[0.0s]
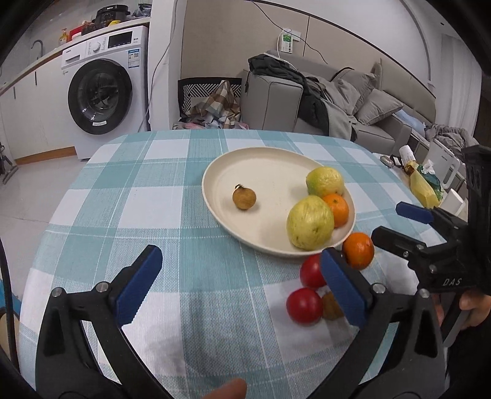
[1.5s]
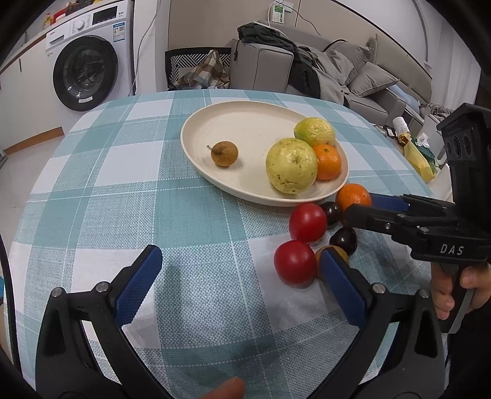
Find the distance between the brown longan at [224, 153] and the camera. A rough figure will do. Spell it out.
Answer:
Seven inches
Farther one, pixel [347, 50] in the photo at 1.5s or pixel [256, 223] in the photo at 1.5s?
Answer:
Pixel [347, 50] in the photo at 1.5s
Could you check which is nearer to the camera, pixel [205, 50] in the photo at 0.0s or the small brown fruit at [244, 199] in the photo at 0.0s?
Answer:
The small brown fruit at [244, 199] in the photo at 0.0s
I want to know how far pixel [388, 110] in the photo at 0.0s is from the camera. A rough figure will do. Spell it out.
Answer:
Forty-one inches
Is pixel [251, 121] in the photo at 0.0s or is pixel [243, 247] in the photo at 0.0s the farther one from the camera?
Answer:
Pixel [251, 121] in the photo at 0.0s
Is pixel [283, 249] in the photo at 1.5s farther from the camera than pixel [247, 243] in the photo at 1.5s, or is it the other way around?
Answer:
Pixel [247, 243] in the photo at 1.5s
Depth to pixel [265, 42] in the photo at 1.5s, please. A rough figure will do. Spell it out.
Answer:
Twenty-nine inches
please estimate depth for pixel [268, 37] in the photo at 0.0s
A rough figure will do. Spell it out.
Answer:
Forty-five inches
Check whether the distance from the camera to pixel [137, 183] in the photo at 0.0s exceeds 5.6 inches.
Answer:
Yes
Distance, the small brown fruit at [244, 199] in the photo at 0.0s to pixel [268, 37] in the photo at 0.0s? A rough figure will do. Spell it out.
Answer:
Sixty-three inches
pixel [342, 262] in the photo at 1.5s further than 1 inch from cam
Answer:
Yes
